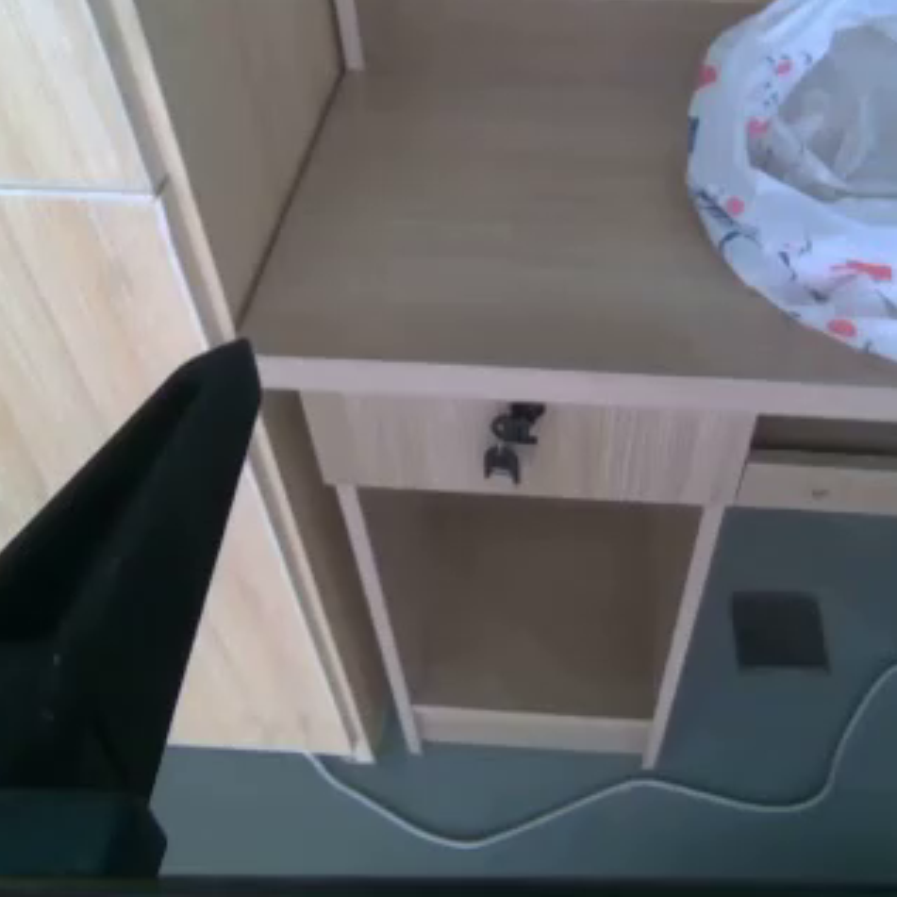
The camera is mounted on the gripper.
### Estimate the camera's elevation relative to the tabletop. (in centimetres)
41.3 centimetres

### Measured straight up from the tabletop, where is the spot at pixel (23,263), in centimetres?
6.2 centimetres

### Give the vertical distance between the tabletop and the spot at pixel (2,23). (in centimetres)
19.8 centimetres

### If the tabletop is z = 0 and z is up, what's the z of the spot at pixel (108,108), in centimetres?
15.9 centimetres

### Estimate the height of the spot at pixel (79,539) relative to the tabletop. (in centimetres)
33.3 centimetres

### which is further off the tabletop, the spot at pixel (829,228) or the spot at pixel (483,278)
the spot at pixel (829,228)

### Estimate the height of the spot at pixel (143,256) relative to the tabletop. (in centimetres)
7.1 centimetres

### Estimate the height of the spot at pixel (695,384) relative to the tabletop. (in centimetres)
0.0 centimetres

